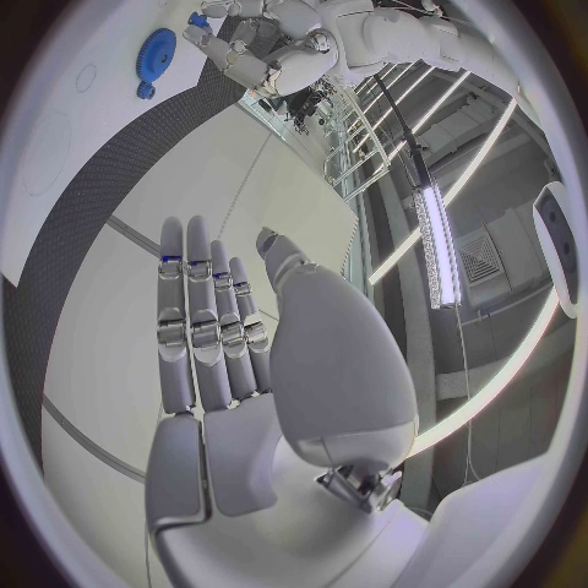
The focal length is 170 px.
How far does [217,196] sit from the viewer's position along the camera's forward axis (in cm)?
85.2

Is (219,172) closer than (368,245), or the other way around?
(219,172)

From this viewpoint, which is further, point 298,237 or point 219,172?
point 298,237

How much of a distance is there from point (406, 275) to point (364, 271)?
57.6cm

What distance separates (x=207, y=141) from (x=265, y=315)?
0.981 meters

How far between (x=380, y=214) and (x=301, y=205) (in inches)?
68.63

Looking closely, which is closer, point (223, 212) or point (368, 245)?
point (223, 212)

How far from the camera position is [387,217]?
6.758 feet

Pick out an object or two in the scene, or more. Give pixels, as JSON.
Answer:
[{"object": "gear", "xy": [156, 52]}]

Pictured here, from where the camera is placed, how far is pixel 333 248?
119.6 centimetres

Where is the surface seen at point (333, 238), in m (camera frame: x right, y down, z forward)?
(0.339, -0.333, 1.177)

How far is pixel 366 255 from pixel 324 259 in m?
1.237

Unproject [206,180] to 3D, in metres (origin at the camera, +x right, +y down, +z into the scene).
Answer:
(-0.482, -0.531, 0.802)

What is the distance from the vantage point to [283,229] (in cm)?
103.3

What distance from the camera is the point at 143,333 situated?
0.706 meters

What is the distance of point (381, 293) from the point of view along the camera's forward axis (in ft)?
6.784

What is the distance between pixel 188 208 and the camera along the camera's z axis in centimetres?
79.6

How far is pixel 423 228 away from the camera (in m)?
0.456
